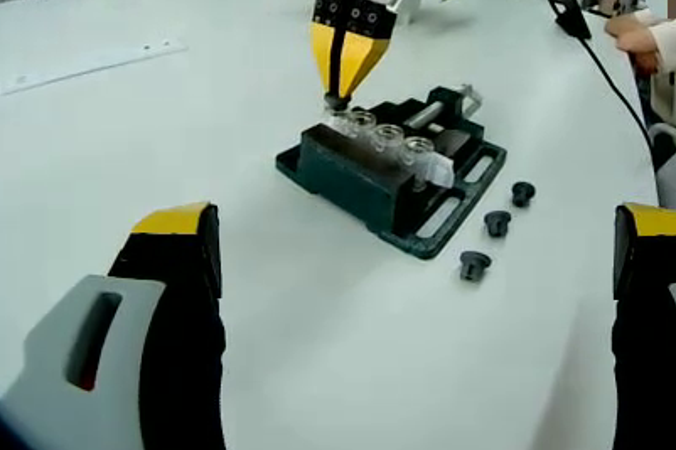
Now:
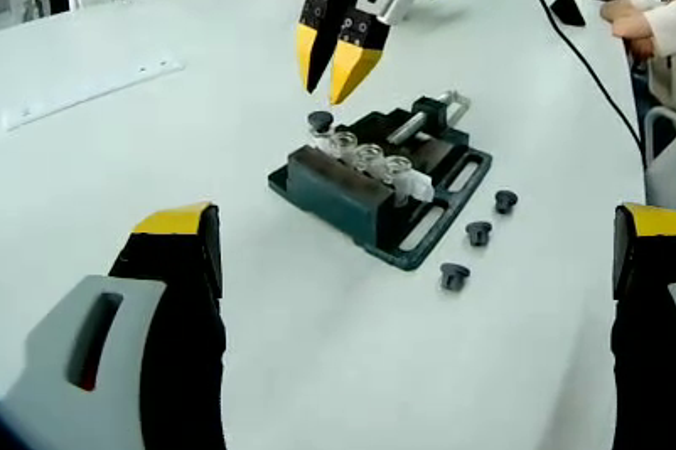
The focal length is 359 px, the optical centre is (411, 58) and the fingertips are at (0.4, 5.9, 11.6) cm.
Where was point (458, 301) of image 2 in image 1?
[477, 291]
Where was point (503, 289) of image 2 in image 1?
[518, 279]
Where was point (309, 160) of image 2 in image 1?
[324, 138]
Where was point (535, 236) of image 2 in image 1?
[550, 229]
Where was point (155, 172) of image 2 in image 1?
[155, 148]
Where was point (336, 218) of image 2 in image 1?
[349, 202]
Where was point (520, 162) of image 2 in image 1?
[534, 157]
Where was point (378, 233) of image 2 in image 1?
[395, 217]
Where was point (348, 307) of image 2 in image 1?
[357, 293]
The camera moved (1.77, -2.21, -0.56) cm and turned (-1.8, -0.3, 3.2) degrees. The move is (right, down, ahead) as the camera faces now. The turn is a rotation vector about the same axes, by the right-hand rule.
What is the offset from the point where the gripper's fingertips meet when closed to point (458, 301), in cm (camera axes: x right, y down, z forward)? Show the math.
Same point in image 1: (477, 291)
Lens distortion: too large to triangulate
Estimated depth ≈ 18.0 cm
Right of the camera ≈ 2.9 cm
Down from the camera ≈ 14.8 cm
Offset = (right, down, depth) - fingertips = (2.9, 14.8, 18.0) - (0.4, 5.9, 11.6) = (2.5, 8.9, 6.4) cm
Between the fingers? no
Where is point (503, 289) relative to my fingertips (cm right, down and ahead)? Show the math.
Same point in image 1: (518, 279)
Lens distortion: too large to triangulate
Estimated depth ≈ 19.0 cm
Right of the camera ≈ 5.9 cm
Down from the camera ≈ 14.8 cm
Offset = (right, down, depth) - fingertips = (5.9, 14.8, 19.0) - (0.4, 5.9, 11.6) = (5.5, 8.9, 7.4) cm
Between the fingers? no
